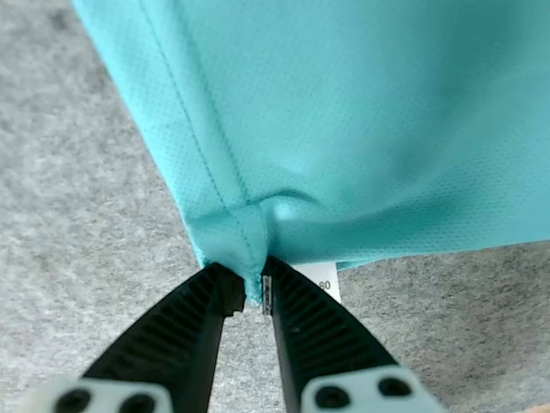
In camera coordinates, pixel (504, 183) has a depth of 12.1 cm.
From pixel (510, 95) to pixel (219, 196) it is 8.5 cm.
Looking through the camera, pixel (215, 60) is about 9.4 cm away.
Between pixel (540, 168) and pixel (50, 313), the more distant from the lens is pixel (50, 313).
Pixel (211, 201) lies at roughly 11.7 cm from the camera.
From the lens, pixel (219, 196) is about 11.7 cm away.
